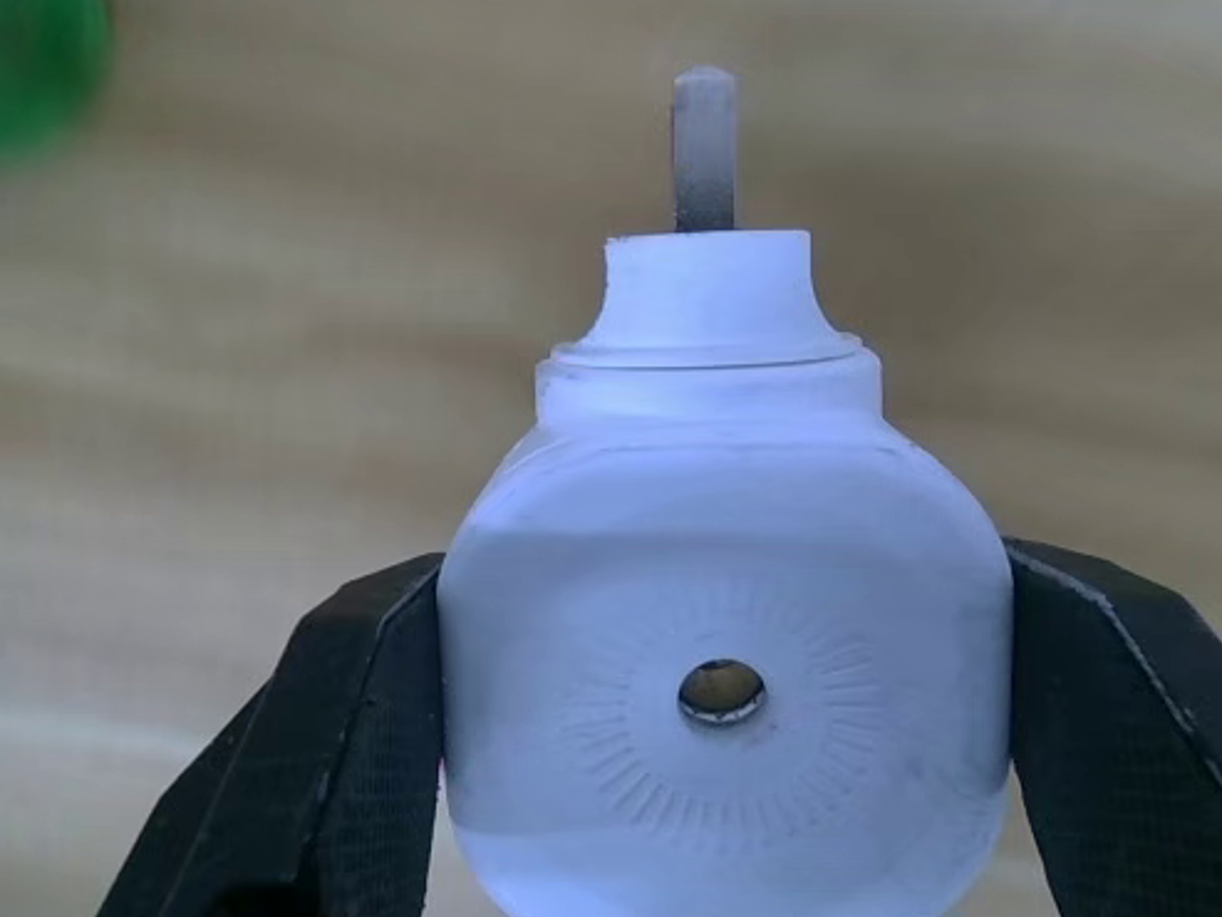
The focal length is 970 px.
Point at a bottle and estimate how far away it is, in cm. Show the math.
Pixel: (725, 601)
Endpoints: (439, 602), (1009, 592)
Span in the image = √((1009 - 439)² + (602 - 592)²) = 570 px
Real span ≈ 5.4 cm
Distance = focal length · real span / span in the image = 970 · 5.4 / 570 = 9.2 cm
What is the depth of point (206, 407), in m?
0.148
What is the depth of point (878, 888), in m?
0.094
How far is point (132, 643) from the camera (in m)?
0.158
